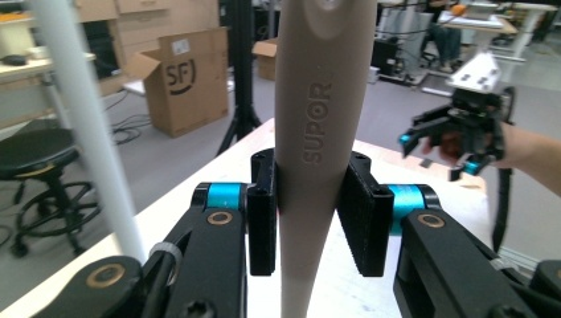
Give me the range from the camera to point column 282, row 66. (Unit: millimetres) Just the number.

76

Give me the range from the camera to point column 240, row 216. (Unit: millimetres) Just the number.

72

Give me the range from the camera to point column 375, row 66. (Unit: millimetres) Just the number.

3147

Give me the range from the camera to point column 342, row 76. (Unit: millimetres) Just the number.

73

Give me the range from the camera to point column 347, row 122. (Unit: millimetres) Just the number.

81

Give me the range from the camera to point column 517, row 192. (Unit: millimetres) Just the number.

1658

